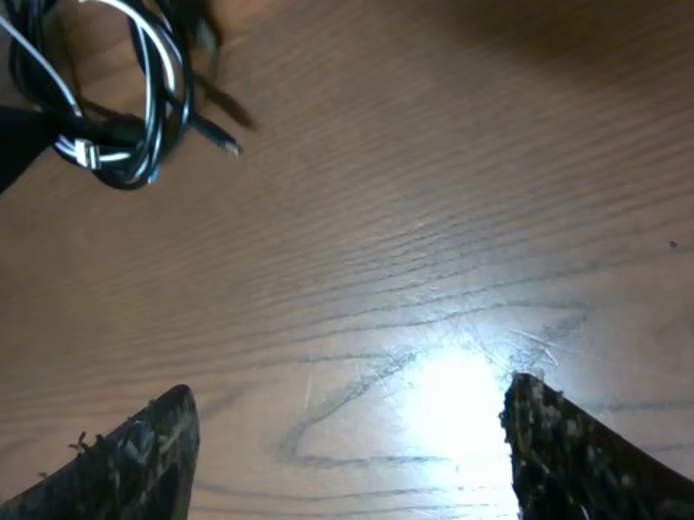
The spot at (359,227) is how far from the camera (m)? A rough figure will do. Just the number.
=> 0.24
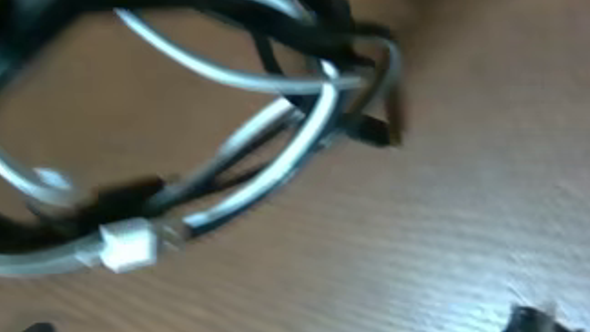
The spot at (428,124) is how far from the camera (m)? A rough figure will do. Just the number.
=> 0.22
